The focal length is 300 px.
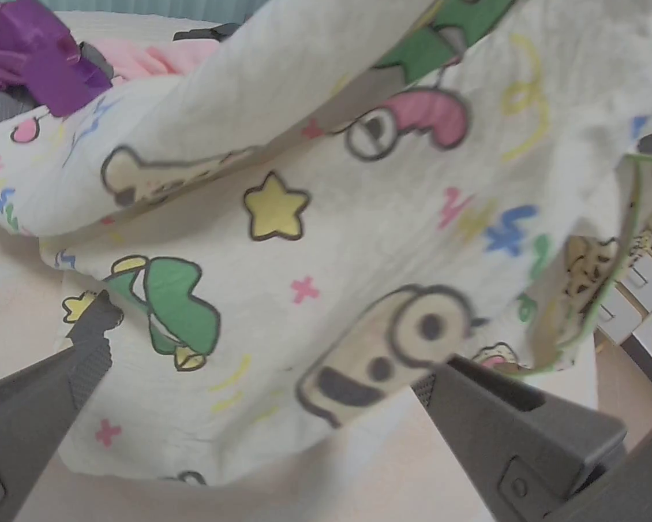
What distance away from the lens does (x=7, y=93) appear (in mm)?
92

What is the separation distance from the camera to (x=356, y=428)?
131 mm

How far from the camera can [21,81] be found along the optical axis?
0.095 m

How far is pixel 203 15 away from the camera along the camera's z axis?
3.697 ft

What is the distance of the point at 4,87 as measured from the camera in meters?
0.088

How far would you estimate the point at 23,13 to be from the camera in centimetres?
8.0

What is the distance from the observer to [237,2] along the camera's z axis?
123.3 centimetres

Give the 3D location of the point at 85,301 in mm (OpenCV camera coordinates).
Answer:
(-103, 23, 106)

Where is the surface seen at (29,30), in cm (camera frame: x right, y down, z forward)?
(-17.6, -13.5, 8.6)

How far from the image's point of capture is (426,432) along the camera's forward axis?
0.142m

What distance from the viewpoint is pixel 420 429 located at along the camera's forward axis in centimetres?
14.2

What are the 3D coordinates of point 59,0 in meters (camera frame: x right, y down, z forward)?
(-1.009, -1.000, 0.570)
